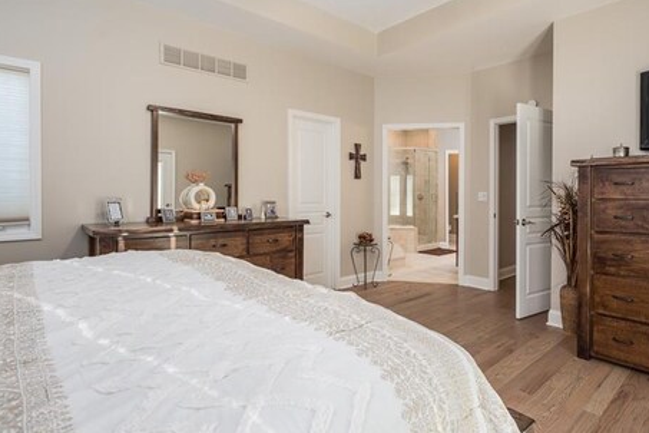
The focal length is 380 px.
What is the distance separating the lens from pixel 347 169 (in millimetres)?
4850

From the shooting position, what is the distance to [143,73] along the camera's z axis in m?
3.33

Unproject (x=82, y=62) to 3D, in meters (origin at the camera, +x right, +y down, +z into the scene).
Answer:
(-1.82, -1.18, 3.05)

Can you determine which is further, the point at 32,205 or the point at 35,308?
the point at 32,205

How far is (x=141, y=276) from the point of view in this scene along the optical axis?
1.45m

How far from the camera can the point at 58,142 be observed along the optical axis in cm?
298

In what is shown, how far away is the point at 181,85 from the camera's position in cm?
353

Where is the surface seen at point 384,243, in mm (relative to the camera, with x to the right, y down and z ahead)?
(827, 348, 5133)

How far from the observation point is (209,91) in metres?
3.70

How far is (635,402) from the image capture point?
206 centimetres

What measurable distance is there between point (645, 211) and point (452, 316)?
189 cm

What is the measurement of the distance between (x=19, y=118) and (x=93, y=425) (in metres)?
3.01

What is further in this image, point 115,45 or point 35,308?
point 115,45

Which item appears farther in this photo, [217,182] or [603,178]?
[217,182]

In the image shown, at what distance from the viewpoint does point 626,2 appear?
2.71m

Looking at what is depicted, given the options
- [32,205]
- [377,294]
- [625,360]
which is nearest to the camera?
[625,360]

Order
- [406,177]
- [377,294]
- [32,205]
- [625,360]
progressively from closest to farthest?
[625,360] → [32,205] → [377,294] → [406,177]

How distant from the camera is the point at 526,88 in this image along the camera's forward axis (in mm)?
4151

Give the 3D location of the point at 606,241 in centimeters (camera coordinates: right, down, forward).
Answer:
(194, 17, 247)

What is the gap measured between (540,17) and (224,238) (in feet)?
10.8

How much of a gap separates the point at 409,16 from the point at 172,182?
2.84 m

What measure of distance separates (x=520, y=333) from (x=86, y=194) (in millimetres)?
3659

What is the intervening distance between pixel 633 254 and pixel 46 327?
300cm
